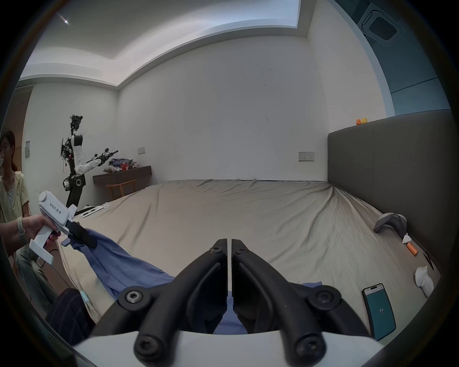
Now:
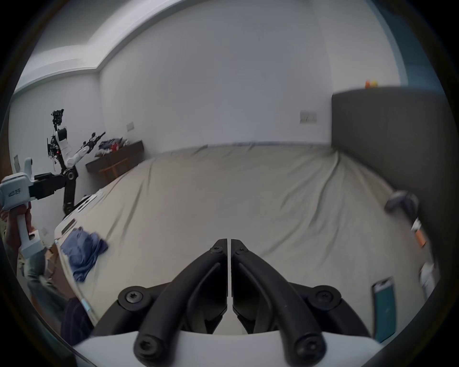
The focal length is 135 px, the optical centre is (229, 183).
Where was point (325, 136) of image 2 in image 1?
[322, 174]
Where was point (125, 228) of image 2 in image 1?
[134, 239]
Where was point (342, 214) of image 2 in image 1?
[331, 237]
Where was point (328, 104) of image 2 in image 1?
[324, 144]
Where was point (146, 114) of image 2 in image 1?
[159, 142]
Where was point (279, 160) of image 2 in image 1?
[278, 195]
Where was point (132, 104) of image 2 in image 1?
[146, 129]
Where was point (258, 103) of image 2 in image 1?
[261, 143]
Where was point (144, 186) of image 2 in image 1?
[153, 207]
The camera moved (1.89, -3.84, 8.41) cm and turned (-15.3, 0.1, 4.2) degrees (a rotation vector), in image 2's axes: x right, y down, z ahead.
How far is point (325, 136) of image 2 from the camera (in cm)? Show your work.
Match in image 1: (322, 174)
Lens distortion: too large to triangulate
Estimated depth ≈ 104.6 cm
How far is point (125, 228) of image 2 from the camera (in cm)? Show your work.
Match in image 1: (134, 239)
Lens distortion: too large to triangulate
Estimated depth ≈ 40.4 cm
